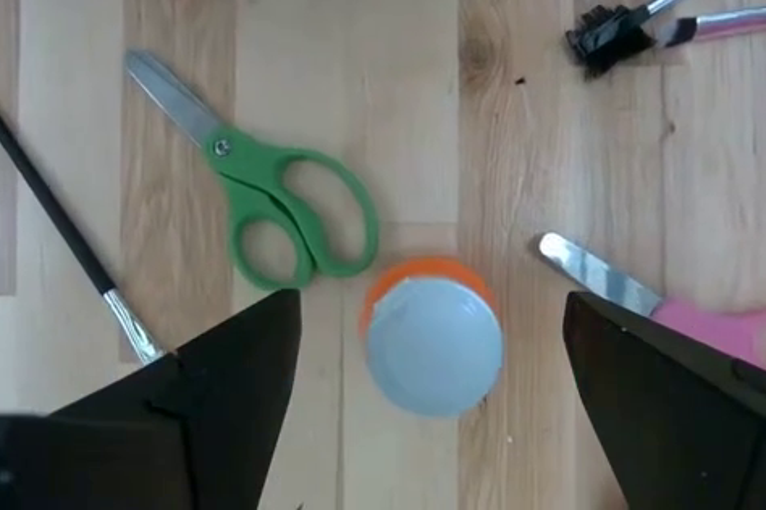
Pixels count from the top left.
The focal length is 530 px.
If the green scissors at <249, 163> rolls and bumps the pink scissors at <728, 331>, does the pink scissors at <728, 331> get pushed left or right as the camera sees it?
Right
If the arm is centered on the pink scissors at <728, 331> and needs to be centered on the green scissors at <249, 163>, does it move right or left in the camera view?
Left
